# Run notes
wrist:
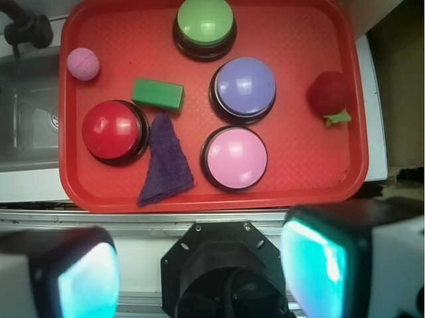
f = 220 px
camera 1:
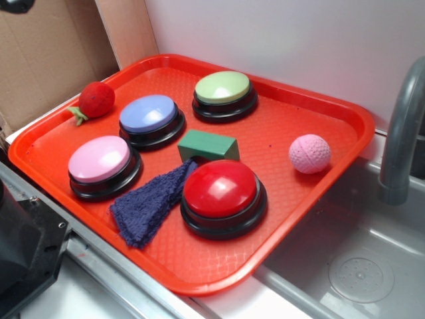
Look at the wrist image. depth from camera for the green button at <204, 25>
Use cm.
Approx. 26.3 cm.

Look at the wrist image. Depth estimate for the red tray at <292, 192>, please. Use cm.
Approx. 28.6 cm.

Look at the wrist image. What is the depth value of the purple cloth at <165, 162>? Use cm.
Approx. 27.7 cm.

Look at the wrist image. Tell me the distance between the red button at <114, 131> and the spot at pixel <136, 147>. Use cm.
Approx. 3.2 cm.

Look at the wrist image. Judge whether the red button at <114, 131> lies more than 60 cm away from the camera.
No.

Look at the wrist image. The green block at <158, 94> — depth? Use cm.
Approx. 26.2 cm.

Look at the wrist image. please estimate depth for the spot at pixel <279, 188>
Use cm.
Approx. 28.9 cm.

